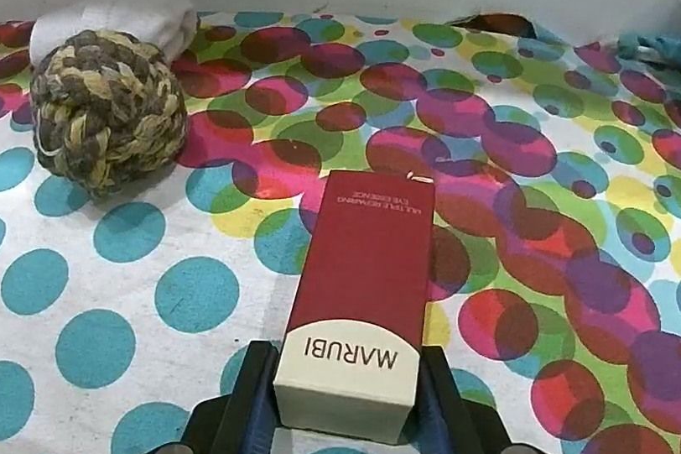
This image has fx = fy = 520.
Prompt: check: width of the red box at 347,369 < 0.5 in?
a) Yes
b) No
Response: b

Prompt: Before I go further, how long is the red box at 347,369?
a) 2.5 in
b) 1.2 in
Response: a

